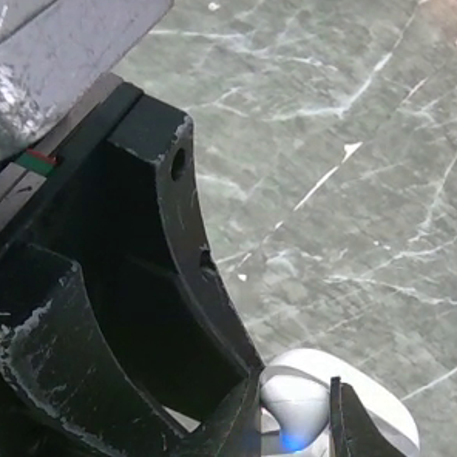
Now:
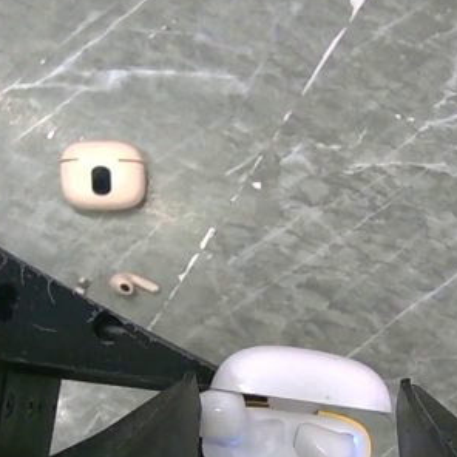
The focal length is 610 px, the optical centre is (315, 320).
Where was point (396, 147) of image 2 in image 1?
[372, 268]
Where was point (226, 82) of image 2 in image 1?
[228, 188]
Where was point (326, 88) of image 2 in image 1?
[315, 209]
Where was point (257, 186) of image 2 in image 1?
[242, 277]
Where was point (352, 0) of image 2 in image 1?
[346, 147]
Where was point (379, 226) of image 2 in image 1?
[350, 333]
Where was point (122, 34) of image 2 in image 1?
hidden
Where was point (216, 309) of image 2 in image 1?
hidden
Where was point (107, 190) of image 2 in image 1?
hidden
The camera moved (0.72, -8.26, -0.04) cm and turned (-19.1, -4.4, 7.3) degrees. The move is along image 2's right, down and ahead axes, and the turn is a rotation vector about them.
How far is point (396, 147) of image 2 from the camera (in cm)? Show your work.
Same point in image 1: (372, 268)
Lens distortion: small
With the camera's turn undone = (372, 268) rotated by (19.1, 4.4, -7.3) degrees = (406, 36)
Shift in y = 36 - 147 = -111 px
Pixels from centre = 36 - 320 = -284 px
Depth = (focal length · move down - pixels from centre · move ahead) / shift = (610 · (-8.26) - (-284) · (-0.04)) / (-111) = (-5038.6 - 11.36) / (-111) = -5049.96 / (-111) = 45.5 cm
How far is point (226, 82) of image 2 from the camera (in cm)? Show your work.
Same point in image 1: (228, 188)
Lens distortion: small
With the camera's turn undone = (228, 188) rotated by (19.1, 4.4, -7.3) degrees = (235, -36)
Shift in y = -36 - 82 = -118 px
Pixels from centre = -36 - 320 = -356 px
Depth = (focal length · move down - pixels from centre · move ahead) / shift = (610 · (-8.26) - (-356) · (-0.04)) / (-118) = (-5038.6 - 14.24) / (-118) = -5052.84 / (-118) = 42.8 cm
